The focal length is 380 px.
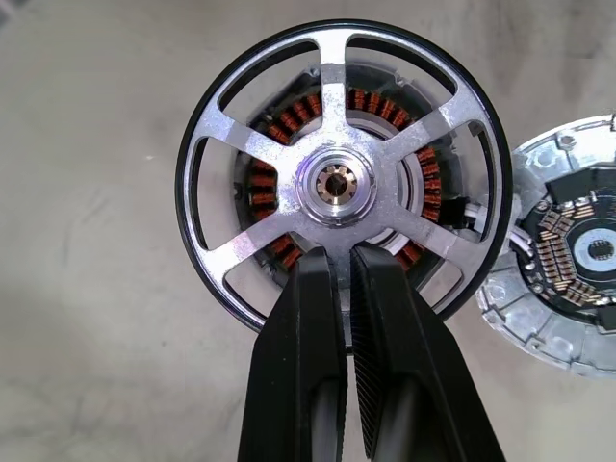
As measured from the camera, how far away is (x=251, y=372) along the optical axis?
61 mm

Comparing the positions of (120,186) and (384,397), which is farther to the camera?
(120,186)

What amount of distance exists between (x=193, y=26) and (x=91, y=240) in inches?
3.49

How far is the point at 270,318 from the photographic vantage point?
7.0 centimetres

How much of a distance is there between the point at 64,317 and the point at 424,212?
131mm

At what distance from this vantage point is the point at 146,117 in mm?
141

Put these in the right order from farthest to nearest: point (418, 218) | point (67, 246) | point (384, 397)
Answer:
point (67, 246)
point (418, 218)
point (384, 397)

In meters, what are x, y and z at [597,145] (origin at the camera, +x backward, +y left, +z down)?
(-0.113, -0.088, -0.025)

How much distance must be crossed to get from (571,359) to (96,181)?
0.561ft

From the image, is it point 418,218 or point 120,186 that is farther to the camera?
point 120,186

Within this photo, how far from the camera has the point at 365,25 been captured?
9.1 cm

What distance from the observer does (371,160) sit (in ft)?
0.31

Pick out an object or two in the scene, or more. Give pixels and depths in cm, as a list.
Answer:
- spoked rotor [338, 184]: 9.5 cm

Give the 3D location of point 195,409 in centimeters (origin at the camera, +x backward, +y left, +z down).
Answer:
(-14.9, 4.2, 7.1)

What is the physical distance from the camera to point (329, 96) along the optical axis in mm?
94

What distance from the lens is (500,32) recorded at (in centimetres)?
15.9

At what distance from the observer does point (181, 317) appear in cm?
14.6

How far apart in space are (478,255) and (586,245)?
0.04m
